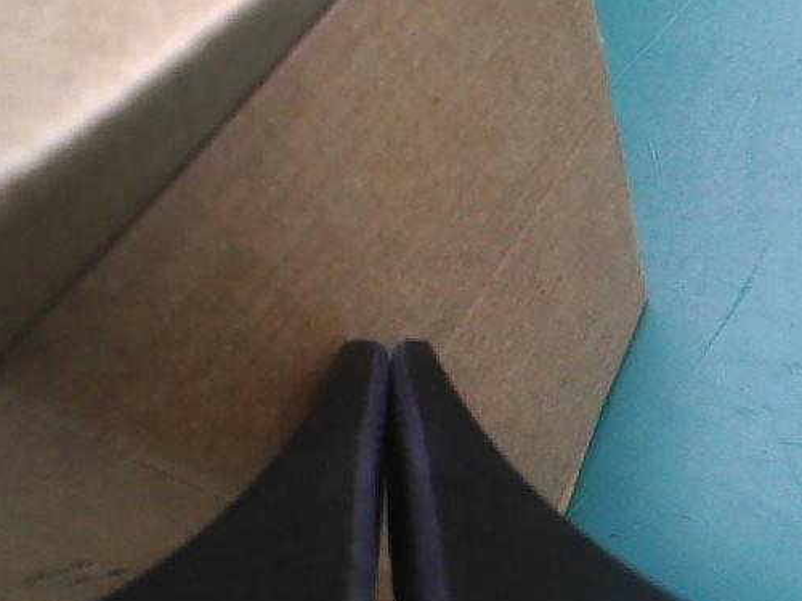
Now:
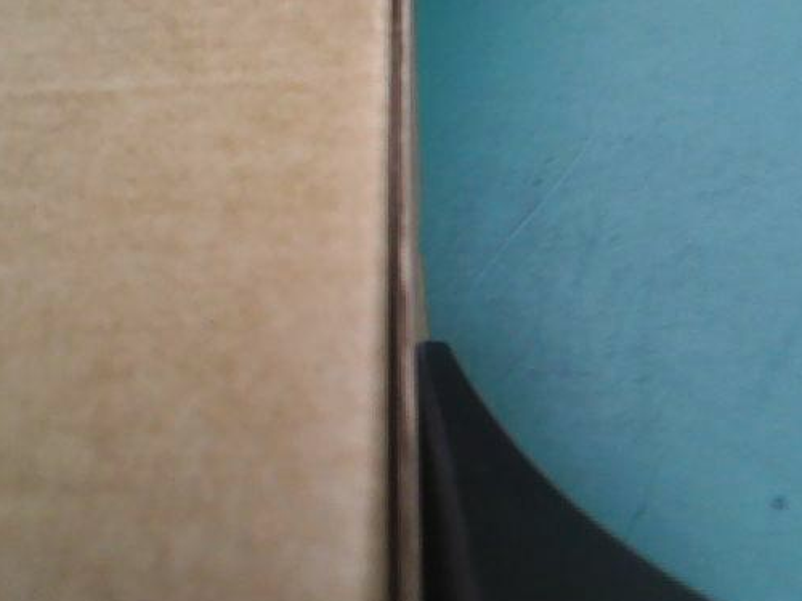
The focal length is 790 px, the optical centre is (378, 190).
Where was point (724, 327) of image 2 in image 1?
out of view
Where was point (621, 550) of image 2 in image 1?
on the gripper
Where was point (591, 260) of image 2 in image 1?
[704, 78]
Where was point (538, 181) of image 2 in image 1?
[654, 16]
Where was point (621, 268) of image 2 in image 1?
[735, 83]
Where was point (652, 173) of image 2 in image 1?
[768, 0]
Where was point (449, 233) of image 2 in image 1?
hidden
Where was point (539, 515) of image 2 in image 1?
on the gripper
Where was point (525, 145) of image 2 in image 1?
out of view
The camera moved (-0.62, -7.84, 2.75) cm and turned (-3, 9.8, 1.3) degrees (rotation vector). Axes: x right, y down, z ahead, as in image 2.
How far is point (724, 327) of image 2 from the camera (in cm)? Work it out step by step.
Match in image 1: out of view, so can't triangulate
Estimated depth: about 24.3 cm
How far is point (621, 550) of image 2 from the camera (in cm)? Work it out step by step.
Match in image 1: it moves with the camera, so can't triangulate
Estimated depth: about 6.9 cm
